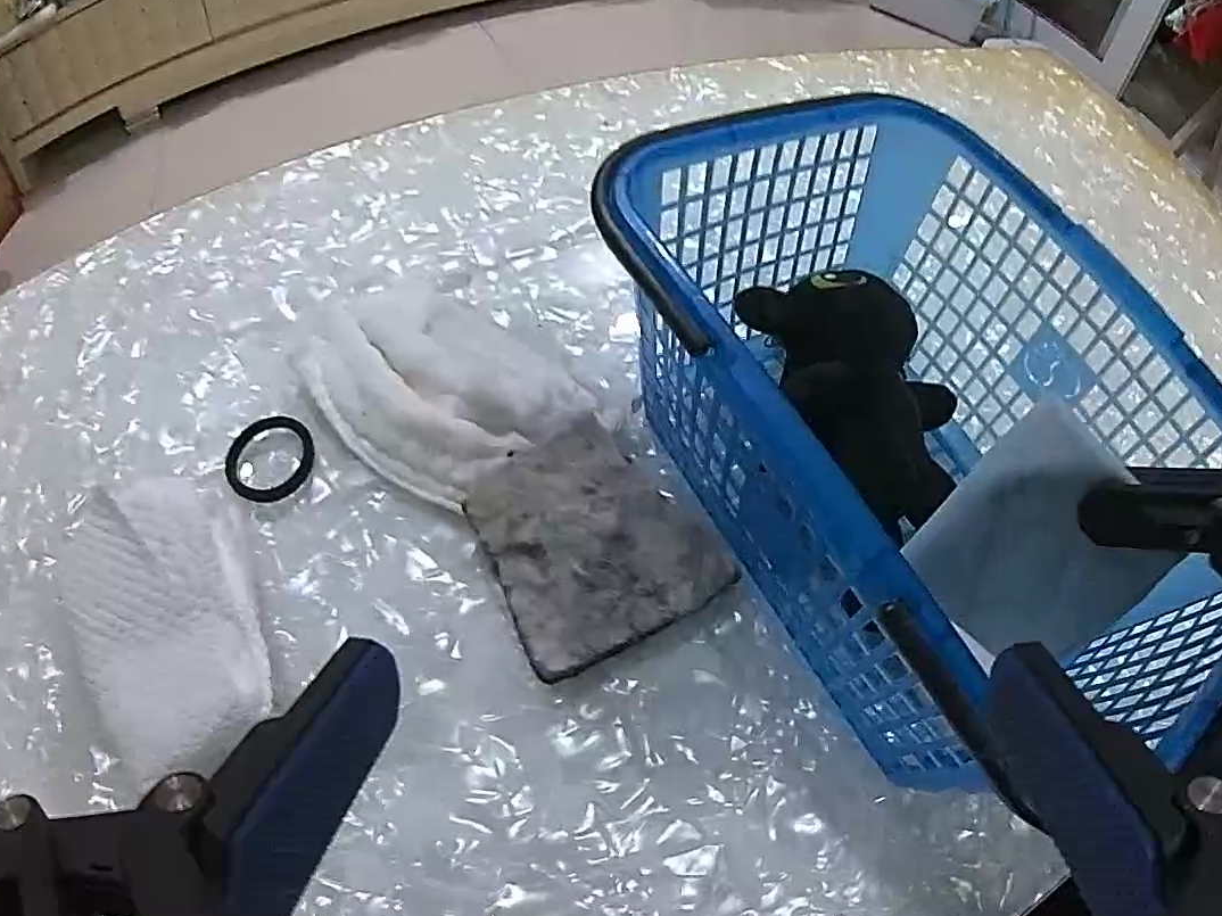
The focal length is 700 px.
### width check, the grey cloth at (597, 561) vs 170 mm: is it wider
No.

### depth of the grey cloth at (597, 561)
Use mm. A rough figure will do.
About 277 mm.

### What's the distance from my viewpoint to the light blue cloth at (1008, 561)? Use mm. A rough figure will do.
About 202 mm.

